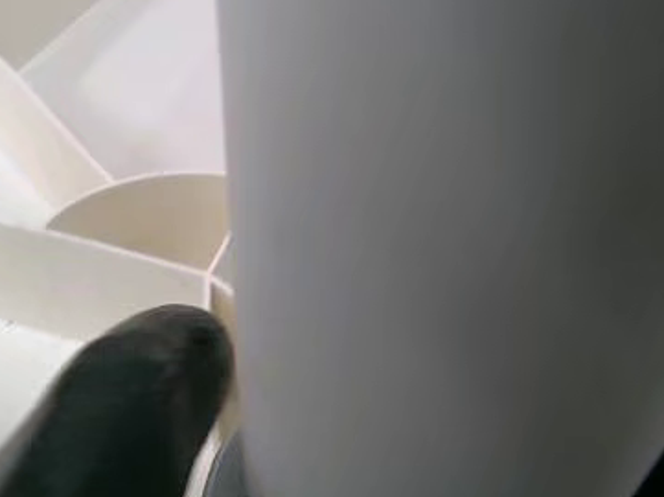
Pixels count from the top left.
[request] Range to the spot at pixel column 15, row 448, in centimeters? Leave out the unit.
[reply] 6.4
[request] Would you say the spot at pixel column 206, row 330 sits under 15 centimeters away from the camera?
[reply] yes
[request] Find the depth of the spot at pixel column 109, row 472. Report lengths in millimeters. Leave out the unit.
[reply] 59
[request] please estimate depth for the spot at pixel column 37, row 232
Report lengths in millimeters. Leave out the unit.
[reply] 157
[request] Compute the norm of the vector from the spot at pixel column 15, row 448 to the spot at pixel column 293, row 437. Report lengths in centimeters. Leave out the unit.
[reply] 2.4
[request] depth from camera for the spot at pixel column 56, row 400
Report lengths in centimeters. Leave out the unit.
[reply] 7.0
